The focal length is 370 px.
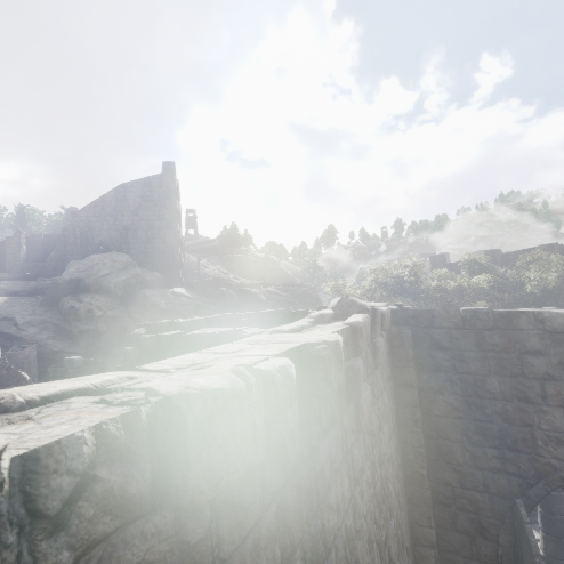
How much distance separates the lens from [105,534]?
910mm

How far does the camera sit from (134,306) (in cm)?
2784

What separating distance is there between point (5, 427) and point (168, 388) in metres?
0.46

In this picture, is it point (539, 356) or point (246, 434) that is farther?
point (539, 356)

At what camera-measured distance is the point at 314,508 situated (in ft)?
8.02

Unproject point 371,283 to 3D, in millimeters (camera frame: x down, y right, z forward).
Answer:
(217, 7210, 30618)

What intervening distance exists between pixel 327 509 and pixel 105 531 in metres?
2.22

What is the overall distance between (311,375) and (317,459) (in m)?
0.67

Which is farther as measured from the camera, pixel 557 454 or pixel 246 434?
pixel 557 454

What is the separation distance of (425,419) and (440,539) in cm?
221

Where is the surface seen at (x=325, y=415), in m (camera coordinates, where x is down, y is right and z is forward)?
(1.04, 0.33, 2.83)

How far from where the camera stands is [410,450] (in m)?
6.82

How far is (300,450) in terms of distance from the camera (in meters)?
2.28

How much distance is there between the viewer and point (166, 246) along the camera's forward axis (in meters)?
36.3

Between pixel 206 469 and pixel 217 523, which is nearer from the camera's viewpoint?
pixel 206 469

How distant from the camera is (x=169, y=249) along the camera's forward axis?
3609cm

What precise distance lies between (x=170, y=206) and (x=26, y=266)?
14793 millimetres

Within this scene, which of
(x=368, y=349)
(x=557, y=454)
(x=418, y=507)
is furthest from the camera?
(x=418, y=507)

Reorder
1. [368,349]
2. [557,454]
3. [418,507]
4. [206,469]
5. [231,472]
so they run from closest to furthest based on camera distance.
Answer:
[206,469]
[231,472]
[368,349]
[557,454]
[418,507]

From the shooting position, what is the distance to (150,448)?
1.08 meters

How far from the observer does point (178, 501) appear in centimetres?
113

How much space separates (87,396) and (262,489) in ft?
3.23

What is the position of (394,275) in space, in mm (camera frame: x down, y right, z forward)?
(-416, 8680, 29455)
